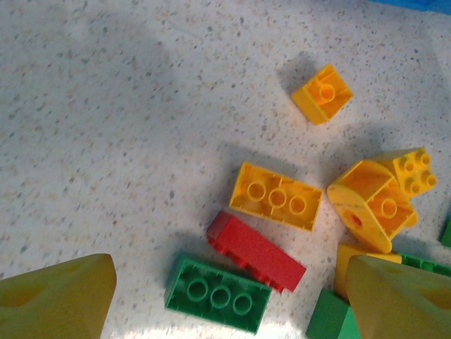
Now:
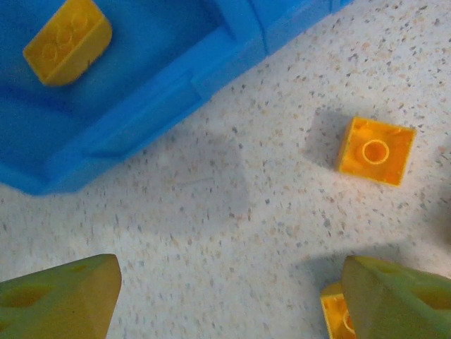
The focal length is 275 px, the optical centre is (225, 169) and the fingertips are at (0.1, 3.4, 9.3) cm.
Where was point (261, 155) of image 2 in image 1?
[249, 51]
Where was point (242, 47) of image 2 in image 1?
out of view
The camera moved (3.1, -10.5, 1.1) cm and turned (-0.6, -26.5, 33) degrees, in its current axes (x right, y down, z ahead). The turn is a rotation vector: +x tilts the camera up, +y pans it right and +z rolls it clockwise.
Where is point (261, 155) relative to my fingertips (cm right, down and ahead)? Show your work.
Same point in image 1: (249, 51)
Lens distortion: small
Without the rotation = (249, 51) rotated by (0.6, 26.5, -33) degrees = (303, 5)
Disparity in y = 5 - 155 = -150 px
Pixels from centre = 5 - 169 = -164 px
Depth = (focal length * move down - pixels from centre * move ahead) / disparity = (275 * (-10.5) - (-164) * 1.1) / (-150) = (-2887.5 - (-180.4)) / (-150) = -2707.1 / (-150) = 18.0 cm
Right of the camera = (x - centre x) * depth / focal length = (261 - 225) * 18.0 / 275 = 2.4 cm
Down from the camera = (y - centre y) * depth / focal length = (155 - 169) * 18.0 / 275 = -0.9 cm
From the fingertips = (right, down, depth) - fingertips = (2.4, -0.9, 18.0) - (0.1, 3.4, 9.3) = (2.3, -4.3, 8.7) cm
Would closing now pinch that exact spot? no
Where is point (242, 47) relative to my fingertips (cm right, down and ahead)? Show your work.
Same point in image 1: out of view, so can't triangulate
Depth: about 13.1 cm
Right of the camera = (x - centre x) * depth / focal length = (242 - 225) * 13.1 / 275 = 0.8 cm
Down from the camera = (y - centre y) * depth / focal length = (47 - 169) * 13.1 / 275 = -5.8 cm
From the fingertips = (right, down, depth) - fingertips = (0.8, -5.8, 13.1) - (0.1, 3.4, 9.3) = (0.7, -9.2, 3.8) cm
Would closing now pinch that exact spot? no
